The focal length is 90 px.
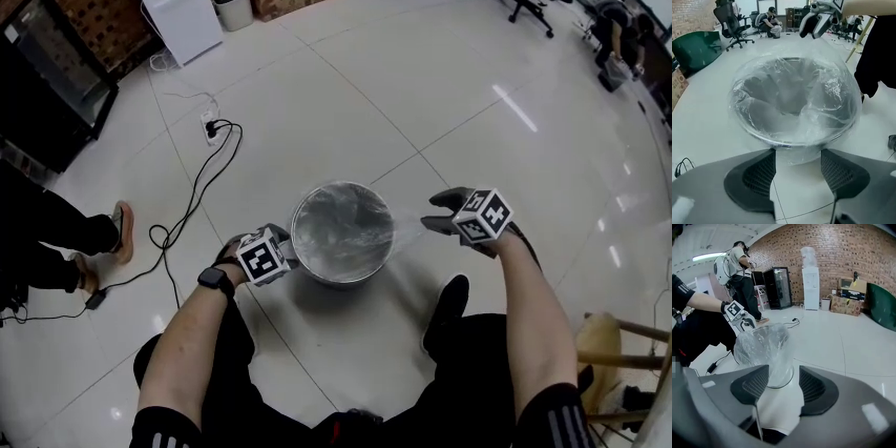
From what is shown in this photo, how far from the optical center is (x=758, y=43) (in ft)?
5.385

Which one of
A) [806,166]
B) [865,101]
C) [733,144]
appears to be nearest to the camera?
[806,166]

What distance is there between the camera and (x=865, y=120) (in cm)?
39.5

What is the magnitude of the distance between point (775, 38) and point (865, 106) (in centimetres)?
261.3

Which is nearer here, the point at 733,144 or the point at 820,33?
the point at 820,33

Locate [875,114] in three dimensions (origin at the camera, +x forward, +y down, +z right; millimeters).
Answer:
(406, 21, 639)

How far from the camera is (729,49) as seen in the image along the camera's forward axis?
1692mm

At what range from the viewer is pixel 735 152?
38.1 centimetres

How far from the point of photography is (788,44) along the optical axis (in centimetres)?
139.5

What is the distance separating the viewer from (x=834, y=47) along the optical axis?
1256 millimetres

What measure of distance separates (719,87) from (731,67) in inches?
15.92

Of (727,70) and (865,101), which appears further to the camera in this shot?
(727,70)

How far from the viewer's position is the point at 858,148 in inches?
12.54

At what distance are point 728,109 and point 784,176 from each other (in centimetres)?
51.5

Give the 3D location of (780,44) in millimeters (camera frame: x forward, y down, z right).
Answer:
(1433, -1339, -102)

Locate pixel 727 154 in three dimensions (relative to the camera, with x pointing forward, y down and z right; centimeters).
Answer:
(37.6, 21.2, -28.6)

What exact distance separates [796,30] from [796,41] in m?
2.412

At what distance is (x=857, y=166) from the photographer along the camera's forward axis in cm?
4.0

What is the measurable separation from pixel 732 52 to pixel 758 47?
613mm

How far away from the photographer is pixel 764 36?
2.277 metres

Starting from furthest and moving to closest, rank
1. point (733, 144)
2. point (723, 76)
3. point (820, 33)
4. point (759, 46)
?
point (759, 46) → point (723, 76) → point (733, 144) → point (820, 33)

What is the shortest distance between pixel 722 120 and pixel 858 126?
2.699ft

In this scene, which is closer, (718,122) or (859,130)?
(859,130)
